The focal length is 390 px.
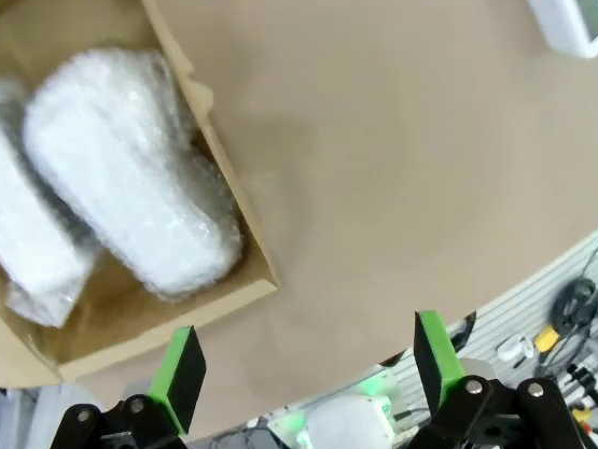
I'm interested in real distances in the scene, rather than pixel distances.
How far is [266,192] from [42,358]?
8.46 inches

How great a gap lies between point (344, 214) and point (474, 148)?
0.137 metres

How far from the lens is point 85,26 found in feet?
0.708

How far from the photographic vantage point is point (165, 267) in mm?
221

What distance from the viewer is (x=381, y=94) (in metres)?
0.289

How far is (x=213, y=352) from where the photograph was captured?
0.371 meters

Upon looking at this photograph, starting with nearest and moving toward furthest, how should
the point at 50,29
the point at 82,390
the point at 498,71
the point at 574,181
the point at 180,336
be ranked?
1. the point at 180,336
2. the point at 50,29
3. the point at 498,71
4. the point at 574,181
5. the point at 82,390

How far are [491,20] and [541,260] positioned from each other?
11.79 inches

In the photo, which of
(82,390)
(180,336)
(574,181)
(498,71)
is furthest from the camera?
(82,390)

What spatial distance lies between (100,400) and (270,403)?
198mm

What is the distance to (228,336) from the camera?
36.5cm

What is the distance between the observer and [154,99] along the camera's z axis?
0.188 meters

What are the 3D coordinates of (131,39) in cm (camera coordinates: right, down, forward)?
(-11.4, -12.5, 22.9)

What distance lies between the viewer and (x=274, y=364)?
395 millimetres

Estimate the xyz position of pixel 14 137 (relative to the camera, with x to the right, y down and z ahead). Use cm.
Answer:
(-16.9, -5.1, 18.5)

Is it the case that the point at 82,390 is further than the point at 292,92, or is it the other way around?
the point at 82,390

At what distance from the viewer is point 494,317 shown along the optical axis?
0.661 metres

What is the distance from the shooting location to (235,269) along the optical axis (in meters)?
0.257

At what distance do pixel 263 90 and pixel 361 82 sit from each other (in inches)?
2.95

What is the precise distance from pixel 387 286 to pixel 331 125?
0.175 metres

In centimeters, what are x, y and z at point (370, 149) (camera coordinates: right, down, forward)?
(5.7, -6.1, 30.8)

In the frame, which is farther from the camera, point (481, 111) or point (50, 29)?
point (481, 111)
